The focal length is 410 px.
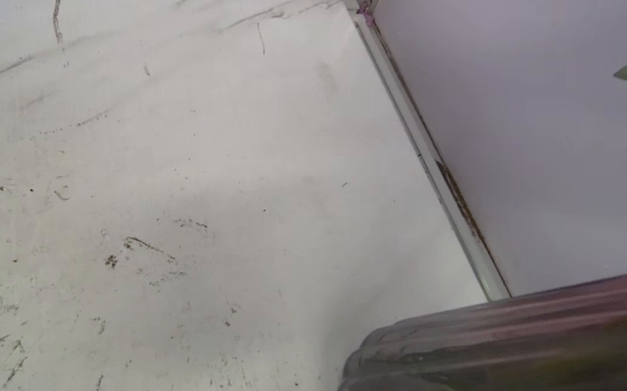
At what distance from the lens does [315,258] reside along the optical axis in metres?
0.29

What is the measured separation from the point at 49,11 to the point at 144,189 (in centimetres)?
17.8

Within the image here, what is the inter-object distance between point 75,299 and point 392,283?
0.21 m

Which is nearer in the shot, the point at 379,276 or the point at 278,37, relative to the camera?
the point at 379,276

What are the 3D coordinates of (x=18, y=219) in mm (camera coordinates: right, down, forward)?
(-184, 13, 223)

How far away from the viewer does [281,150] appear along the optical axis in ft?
1.08

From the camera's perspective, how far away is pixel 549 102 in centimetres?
34.7

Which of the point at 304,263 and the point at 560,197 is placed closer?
the point at 304,263

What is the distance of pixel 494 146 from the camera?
382 millimetres

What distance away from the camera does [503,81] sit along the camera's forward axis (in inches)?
14.75

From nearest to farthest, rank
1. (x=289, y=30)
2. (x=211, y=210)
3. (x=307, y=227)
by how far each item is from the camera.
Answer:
(x=211, y=210) → (x=307, y=227) → (x=289, y=30)

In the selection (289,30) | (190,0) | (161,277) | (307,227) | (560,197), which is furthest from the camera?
(289,30)

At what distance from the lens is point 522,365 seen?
0.521 ft

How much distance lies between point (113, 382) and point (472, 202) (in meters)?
0.32

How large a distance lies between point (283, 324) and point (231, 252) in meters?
0.06

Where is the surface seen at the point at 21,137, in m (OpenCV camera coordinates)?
(-0.200, -0.038, 0.249)

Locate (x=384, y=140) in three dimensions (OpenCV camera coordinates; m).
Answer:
(0.056, -0.043, 0.379)

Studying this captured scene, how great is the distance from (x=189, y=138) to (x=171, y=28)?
11.3 cm

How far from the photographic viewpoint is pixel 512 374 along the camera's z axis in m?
0.16

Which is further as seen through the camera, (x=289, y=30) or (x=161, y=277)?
(x=289, y=30)

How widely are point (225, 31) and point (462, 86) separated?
215 millimetres

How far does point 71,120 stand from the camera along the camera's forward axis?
271 mm

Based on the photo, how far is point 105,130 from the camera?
27.8cm
